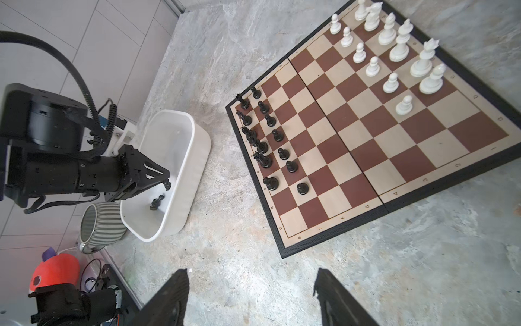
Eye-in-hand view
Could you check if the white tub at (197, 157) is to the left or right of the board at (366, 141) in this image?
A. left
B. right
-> A
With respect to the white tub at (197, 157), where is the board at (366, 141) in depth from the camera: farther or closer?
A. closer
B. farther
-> A
